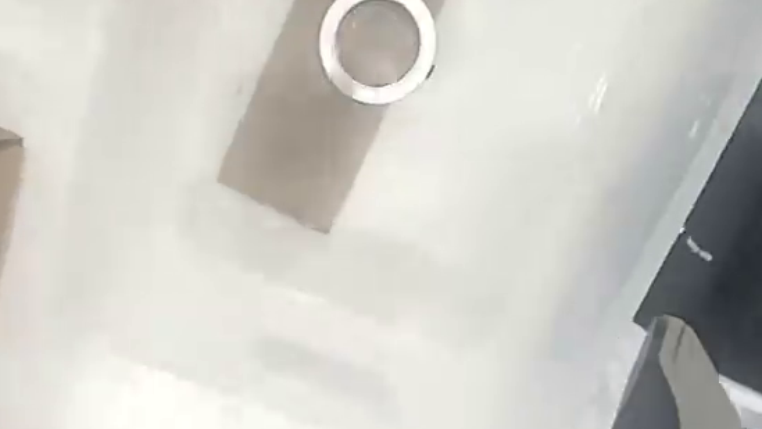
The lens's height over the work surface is 313 mm.
